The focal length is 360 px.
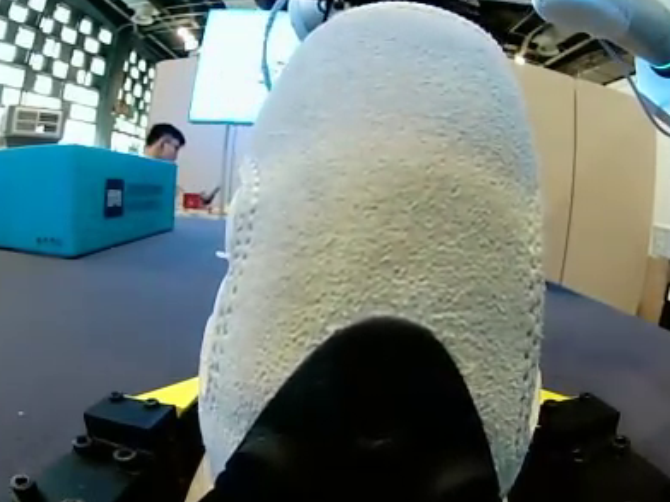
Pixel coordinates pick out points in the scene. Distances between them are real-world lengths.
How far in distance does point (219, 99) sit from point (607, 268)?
9.192ft

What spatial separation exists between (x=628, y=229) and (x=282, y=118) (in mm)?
2985

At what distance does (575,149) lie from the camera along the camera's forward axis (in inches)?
80.03

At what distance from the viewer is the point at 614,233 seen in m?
2.088

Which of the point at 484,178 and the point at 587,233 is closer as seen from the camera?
the point at 484,178

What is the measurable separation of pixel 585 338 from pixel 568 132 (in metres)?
2.430

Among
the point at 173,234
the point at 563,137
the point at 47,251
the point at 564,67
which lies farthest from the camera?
the point at 564,67

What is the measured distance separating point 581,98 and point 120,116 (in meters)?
6.345

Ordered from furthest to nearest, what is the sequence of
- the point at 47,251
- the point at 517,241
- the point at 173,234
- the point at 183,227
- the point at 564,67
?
the point at 564,67 > the point at 183,227 > the point at 173,234 > the point at 47,251 > the point at 517,241

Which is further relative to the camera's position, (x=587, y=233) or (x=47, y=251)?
(x=587, y=233)

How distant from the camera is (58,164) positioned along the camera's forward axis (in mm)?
339

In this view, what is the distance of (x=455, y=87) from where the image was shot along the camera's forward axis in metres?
0.063

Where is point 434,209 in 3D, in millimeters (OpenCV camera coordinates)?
(17, -7, 60)

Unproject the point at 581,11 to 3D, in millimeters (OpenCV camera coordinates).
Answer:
(315, -311, 307)

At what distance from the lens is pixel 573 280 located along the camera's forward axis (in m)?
2.185

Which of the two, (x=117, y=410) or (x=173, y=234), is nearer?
(x=117, y=410)

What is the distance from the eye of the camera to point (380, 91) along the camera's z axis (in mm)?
64

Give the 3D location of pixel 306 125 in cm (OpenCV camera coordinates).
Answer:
(-0.6, -2.4, 6.6)

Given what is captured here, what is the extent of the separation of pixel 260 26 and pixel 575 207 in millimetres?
2286

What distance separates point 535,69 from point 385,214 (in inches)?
103.29

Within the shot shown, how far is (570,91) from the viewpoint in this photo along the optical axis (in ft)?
6.424

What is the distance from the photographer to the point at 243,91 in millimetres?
1633

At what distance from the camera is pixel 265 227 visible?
2.55 inches
